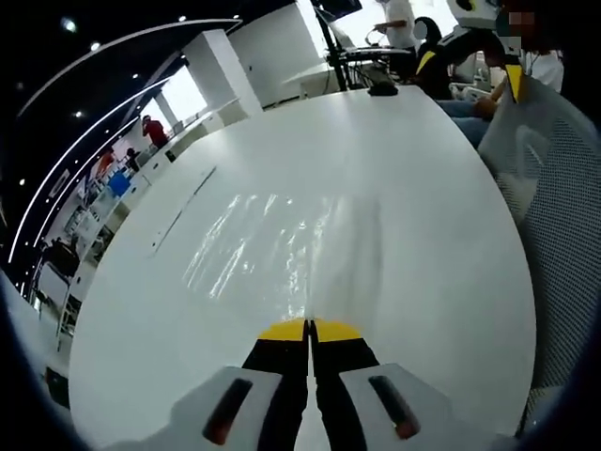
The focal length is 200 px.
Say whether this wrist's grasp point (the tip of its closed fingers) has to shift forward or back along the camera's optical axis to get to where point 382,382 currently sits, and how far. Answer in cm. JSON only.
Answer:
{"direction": "back", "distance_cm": 7.7}

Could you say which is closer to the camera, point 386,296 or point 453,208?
point 386,296

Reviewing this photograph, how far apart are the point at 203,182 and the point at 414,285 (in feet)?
1.661

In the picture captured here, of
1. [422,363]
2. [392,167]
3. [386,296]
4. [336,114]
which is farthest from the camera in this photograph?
[336,114]

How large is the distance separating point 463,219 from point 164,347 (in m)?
0.395

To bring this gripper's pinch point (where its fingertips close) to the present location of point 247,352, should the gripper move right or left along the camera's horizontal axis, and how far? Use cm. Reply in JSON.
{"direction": "left", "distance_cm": 5.3}

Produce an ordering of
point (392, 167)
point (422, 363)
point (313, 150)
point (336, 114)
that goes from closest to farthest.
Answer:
point (422, 363)
point (392, 167)
point (313, 150)
point (336, 114)

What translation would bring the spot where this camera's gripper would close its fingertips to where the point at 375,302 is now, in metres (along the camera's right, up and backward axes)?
(0.061, -0.014, -0.027)

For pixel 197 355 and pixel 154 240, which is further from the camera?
pixel 154 240

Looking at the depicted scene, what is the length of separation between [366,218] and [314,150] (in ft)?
0.667

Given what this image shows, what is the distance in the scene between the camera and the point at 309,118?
50.1 centimetres

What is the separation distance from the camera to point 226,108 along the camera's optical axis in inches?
138.08

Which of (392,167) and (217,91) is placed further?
(217,91)

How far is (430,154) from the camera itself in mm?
246

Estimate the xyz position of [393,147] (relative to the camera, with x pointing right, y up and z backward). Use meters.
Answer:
(0.144, 0.130, -0.286)

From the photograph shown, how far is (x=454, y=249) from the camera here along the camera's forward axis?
15.0 centimetres

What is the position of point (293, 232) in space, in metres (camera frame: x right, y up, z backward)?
(-0.015, -0.008, -0.236)

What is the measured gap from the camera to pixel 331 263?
191 millimetres

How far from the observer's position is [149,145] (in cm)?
287.9

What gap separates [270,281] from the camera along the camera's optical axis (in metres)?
0.200

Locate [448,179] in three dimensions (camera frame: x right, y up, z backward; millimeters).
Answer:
(184, 60, -205)

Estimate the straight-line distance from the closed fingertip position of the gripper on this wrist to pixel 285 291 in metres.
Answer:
0.066

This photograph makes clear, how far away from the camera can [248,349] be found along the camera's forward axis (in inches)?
6.12

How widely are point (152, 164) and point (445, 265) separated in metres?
2.797

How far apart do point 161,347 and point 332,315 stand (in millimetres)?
238

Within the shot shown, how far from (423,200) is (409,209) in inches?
0.95

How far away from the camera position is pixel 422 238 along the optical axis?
172mm
